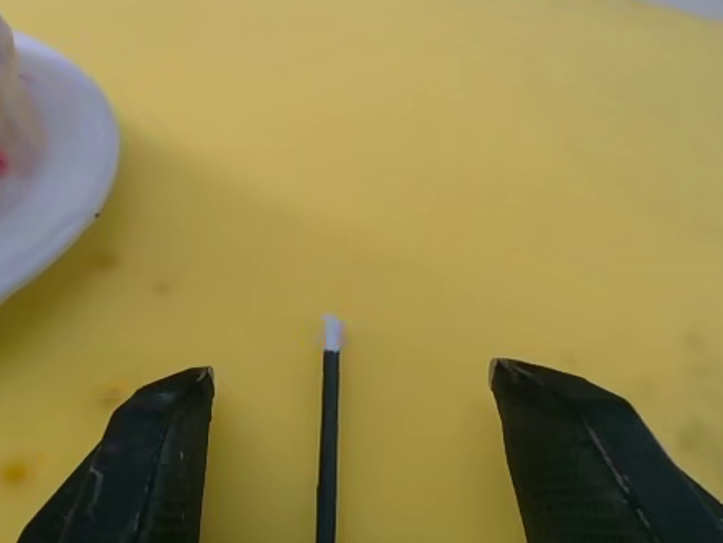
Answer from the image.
Question: For the match at <328, 492> and the point at <68, 107>, whose distance to the camera is larger?
Answer: the point at <68, 107>

Question: How far away does the point at <263, 406> sit from the point where this was shot?
Answer: about 103 millimetres

Question: What depth does the camera see the point at <192, 384> at?
Answer: about 94 millimetres

